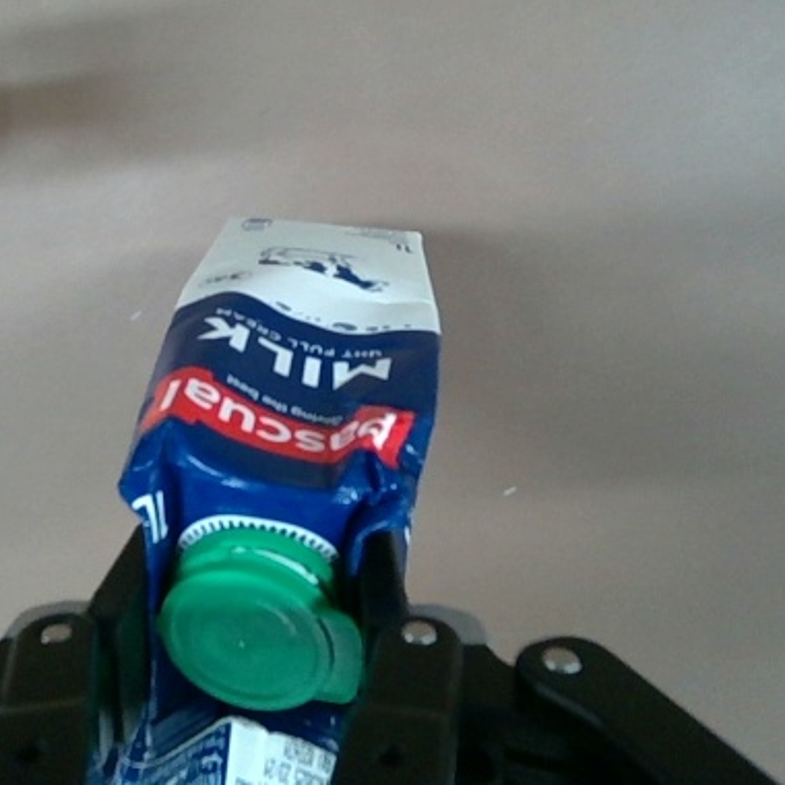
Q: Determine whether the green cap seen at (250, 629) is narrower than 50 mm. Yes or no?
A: Yes.
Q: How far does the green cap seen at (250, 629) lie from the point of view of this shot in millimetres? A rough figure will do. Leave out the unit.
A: 134
